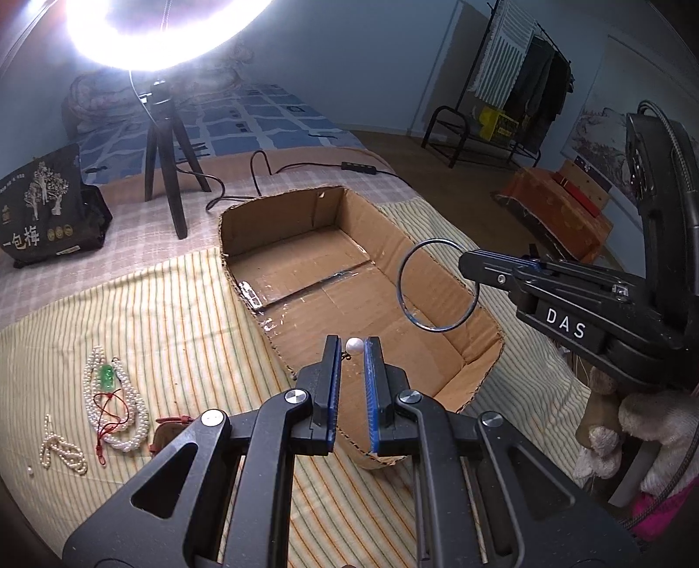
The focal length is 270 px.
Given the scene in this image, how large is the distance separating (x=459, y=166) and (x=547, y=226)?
787 mm

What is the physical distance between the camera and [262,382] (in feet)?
0.664

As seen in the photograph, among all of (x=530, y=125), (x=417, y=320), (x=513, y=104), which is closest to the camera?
(x=417, y=320)

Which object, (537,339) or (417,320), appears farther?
(537,339)

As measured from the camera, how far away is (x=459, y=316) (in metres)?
0.253

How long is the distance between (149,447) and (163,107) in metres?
0.348

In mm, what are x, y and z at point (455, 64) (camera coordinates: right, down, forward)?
(821, -1656, 1506)

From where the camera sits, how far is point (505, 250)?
3.609ft

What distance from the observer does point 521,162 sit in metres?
2.466

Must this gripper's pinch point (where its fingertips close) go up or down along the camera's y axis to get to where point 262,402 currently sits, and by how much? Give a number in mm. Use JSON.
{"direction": "down", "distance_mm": 67}

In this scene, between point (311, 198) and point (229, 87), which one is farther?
point (229, 87)

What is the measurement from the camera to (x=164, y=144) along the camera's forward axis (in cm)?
23.7

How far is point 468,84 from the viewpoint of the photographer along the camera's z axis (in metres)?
1.339

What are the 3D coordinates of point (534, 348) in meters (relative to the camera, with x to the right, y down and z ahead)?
(0.251, 0.100, 0.296)

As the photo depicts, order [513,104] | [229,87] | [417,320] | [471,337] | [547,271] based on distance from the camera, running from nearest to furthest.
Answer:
[547,271] → [471,337] → [417,320] → [229,87] → [513,104]

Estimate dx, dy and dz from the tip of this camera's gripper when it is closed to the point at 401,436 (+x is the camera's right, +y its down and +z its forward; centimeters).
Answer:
(1.4, 0.9, -6.8)

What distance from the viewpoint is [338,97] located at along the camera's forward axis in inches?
58.26

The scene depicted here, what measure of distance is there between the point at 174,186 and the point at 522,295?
36.2cm

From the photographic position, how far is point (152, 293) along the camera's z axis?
22.5 centimetres

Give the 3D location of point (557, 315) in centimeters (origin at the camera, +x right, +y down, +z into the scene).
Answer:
(8.0, 1.5, 8.1)

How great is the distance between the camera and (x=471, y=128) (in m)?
1.595

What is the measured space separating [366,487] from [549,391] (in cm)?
25.8

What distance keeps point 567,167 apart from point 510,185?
49.2cm

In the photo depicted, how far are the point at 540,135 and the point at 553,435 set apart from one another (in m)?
2.591

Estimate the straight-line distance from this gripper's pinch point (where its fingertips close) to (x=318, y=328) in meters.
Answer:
0.121

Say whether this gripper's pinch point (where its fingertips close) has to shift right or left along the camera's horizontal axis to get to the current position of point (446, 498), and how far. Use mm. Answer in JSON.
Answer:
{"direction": "right", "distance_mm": 20}
